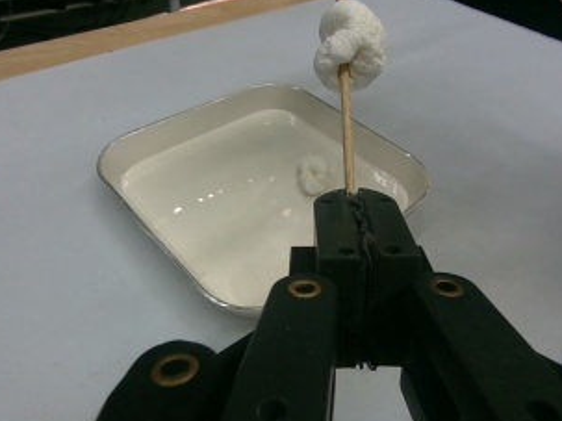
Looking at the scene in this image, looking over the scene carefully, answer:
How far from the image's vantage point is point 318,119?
284mm

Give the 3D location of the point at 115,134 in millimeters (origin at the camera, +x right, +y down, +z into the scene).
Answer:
(-111, -51, 281)

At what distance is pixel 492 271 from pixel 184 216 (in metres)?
0.171

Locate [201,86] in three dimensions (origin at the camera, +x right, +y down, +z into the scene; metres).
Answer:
(-0.063, -0.099, 0.328)

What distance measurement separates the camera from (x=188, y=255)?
0.210 m

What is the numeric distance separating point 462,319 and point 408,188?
0.191 metres

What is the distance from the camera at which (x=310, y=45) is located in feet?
1.264

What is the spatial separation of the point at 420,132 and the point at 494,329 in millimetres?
257

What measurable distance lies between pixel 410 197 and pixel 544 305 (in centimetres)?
9.1

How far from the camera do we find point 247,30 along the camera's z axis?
404 mm

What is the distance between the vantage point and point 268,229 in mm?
222

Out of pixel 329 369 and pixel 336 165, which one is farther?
pixel 336 165

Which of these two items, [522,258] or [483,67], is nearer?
[522,258]

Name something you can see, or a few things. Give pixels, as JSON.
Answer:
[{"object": "thin wooden skewer", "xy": [347, 128]}]

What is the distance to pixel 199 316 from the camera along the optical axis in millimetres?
187

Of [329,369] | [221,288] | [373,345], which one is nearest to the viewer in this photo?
[329,369]

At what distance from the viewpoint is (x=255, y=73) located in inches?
13.59

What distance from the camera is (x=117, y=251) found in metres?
0.212
